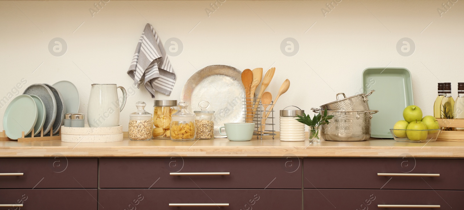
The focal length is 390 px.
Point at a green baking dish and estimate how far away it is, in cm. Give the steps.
Location: (387, 97)
Endpoints: (384, 137), (389, 68)
Size in pixels = √((389 - 384)² + (137 - 68)²) = 69 px
Real size ≈ 30.3 cm
Depth = focal length × real size / size in pixels = 390 × 30.3 / 69 = 171.3 cm
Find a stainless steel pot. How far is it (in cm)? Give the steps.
Location: (347, 125)
Endpoints: (321, 126), (370, 124)
Size in pixels = √((370 - 321)² + (126 - 124)²) = 49 px
Real size ≈ 18.5 cm
Depth = focal length × real size / size in pixels = 390 × 18.5 / 49 = 147.2 cm
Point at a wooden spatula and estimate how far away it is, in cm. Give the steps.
Location: (247, 93)
Endpoints: (247, 68), (248, 121)
Size in pixels = √((248 - 247)² + (121 - 68)²) = 53 px
Real size ≈ 22.5 cm
Depth = focal length × real size / size in pixels = 390 × 22.5 / 53 = 165.6 cm
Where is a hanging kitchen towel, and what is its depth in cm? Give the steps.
Location: (152, 64)
Endpoints: (146, 25), (159, 91)
Size in pixels = √((159 - 146)² + (91 - 25)²) = 67 px
Real size ≈ 30.0 cm
Depth = focal length × real size / size in pixels = 390 × 30.0 / 67 = 174.6 cm
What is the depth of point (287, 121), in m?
1.463
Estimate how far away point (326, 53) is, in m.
1.754
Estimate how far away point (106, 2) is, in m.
1.775
